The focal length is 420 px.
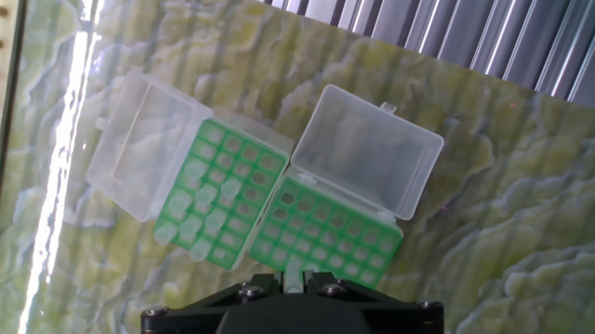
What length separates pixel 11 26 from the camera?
0.494 meters

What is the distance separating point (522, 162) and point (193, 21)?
421mm

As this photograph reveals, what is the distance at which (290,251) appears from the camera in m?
0.395

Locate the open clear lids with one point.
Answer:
(149,139)

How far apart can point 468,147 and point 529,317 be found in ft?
0.774

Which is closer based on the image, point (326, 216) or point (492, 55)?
point (326, 216)

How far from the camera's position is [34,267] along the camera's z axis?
1.837 ft

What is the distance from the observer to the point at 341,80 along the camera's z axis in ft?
1.616

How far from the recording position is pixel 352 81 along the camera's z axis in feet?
1.614

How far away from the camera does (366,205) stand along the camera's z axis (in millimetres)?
398

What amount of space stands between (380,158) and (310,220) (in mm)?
156

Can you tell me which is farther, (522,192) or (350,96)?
(522,192)

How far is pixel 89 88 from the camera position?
1.678ft

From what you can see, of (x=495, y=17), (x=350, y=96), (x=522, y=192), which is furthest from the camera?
(x=522, y=192)

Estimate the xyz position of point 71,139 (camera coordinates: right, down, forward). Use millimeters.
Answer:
(-285, -29, 525)

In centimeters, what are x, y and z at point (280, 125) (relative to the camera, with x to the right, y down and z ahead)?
(-2.4, -4.6, 50.7)

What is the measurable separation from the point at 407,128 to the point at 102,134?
36.5 cm

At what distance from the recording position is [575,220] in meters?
0.509
